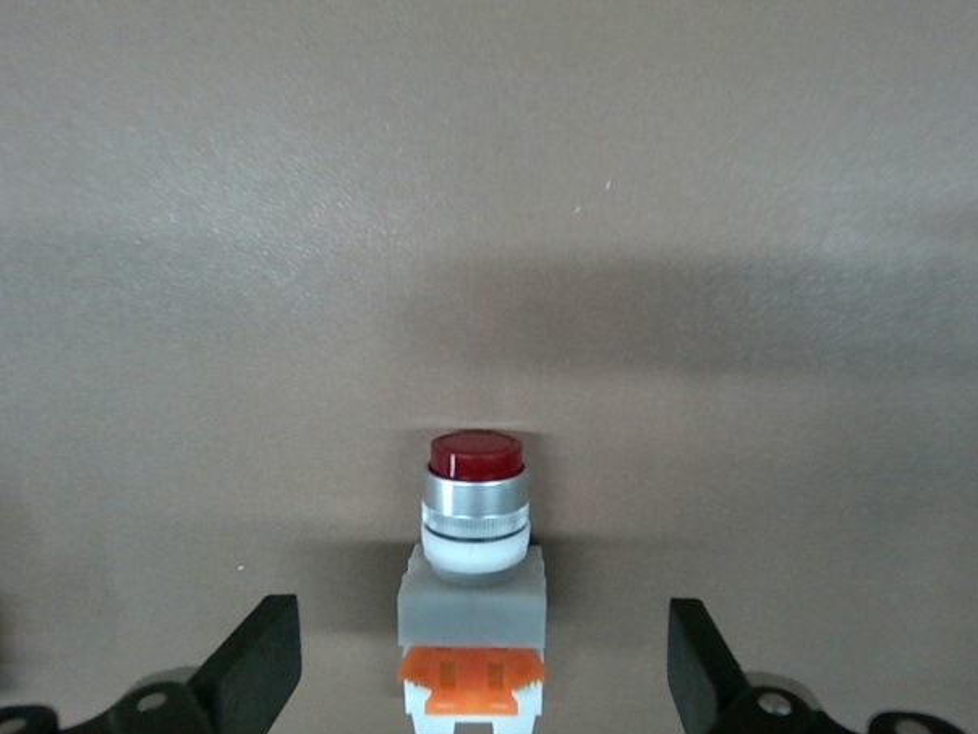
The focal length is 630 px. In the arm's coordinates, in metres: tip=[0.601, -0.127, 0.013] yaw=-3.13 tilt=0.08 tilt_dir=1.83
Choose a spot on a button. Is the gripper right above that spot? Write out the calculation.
Button: pixel (475, 577)
Going straight down, the gripper lands at: (483, 633)
Error right in the picture: about -0.002 m
Error up in the picture: about 0.018 m
Picture right, in the arm's axes = (cos(yaw), sin(yaw)) = (cos(-3.13), sin(-3.13)) = (-1.000, -0.012)
Picture up, in the arm's axes = (-sin(yaw), cos(yaw)) = (0.012, -1.000)
Move = error right * picture right + error up * picture up = -0.002 * (-1.000, -0.012) + 0.018 * (0.012, -1.000) = (0.002, -0.018) m
New position = tip + move = (0.601, -0.127) + (0.002, -0.018) = (0.603, -0.145) m
Length of the move = sqrt(0.002^2 + (-0.018)^2) = 0.018 m
Lined up (within 0.02 m)? 0.018 < 0.02, so yes
